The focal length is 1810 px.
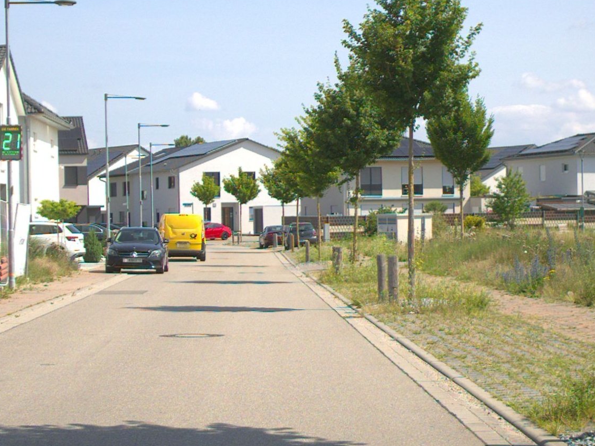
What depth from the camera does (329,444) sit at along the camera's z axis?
11.8m

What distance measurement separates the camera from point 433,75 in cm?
3033

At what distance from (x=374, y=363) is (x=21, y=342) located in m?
5.06

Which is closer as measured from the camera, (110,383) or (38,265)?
(110,383)

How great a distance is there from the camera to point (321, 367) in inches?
720

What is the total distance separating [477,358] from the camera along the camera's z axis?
61.3 ft

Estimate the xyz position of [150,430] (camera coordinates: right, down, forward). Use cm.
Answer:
(-101, 143, 1246)

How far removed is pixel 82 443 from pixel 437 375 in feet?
19.9

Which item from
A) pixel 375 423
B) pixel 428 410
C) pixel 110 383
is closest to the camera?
pixel 375 423

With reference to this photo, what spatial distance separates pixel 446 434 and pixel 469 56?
1863cm

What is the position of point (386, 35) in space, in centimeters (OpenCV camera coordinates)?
(150, -315, 3050)

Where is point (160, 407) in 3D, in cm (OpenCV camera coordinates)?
(-107, 143, 1408)

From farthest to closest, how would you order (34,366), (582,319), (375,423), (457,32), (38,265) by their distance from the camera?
1. (38,265)
2. (457,32)
3. (582,319)
4. (34,366)
5. (375,423)

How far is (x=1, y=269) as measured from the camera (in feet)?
124

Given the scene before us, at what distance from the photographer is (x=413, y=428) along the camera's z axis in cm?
1267

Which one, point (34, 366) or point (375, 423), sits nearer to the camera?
point (375, 423)

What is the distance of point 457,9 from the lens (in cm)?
3043

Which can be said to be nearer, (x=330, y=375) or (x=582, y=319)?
(x=330, y=375)

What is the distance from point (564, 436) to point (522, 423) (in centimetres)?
108

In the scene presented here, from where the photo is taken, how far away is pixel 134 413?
13701 mm

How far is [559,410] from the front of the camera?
42.6 ft

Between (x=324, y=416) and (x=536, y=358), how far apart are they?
16.8 ft

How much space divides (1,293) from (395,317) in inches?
399
